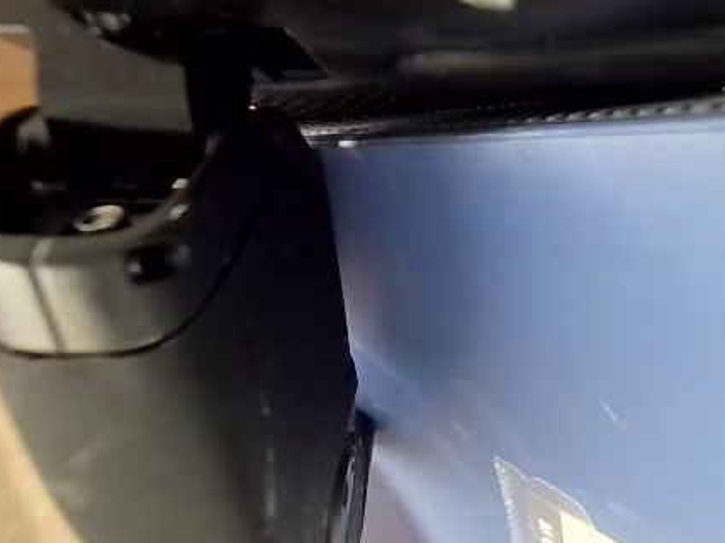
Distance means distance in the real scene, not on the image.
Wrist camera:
Query: Quick check: how far is the spot at pixel <415, 160> from the spot at pixel <423, 425>? Reply in plain English.
Result: They're about 0.050 m apart.
Query: Please verify whether the lens is less than 0.044 m from the spot at pixel <423, 425>. Yes or no?
Result: no
Query: Camera distance of the spot at pixel <415, 160>? Reply in plain English.
Result: It's 0.068 m away.
Query: I'm checking: the spot at pixel <299, 365> further than 0.055 m from the camera? Yes or no?
Result: yes
Query: Estimate, in the real 3D scene, the distance from the spot at pixel <491, 206> to the spot at pixel <202, 530>. Reply in plain English.
Result: The distance is about 0.052 m.
Query: Roughly how far is the spot at pixel <483, 194> from the spot at pixel <284, 397> in the actual scene? Reply in plain English.
Result: I'd say 0.037 m.
Query: Camera-to-spot at pixel <491, 206> range? Reply in plain English.
Result: Close to 0.060 m.
